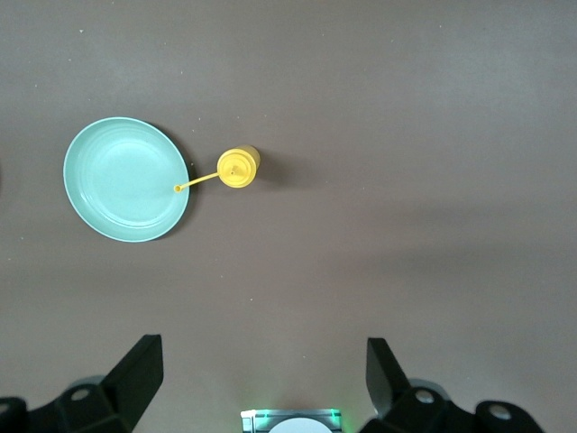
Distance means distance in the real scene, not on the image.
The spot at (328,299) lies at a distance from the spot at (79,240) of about 446 millimetres.
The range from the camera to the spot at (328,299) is 622 millimetres.
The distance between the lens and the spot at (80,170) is 556 millimetres.
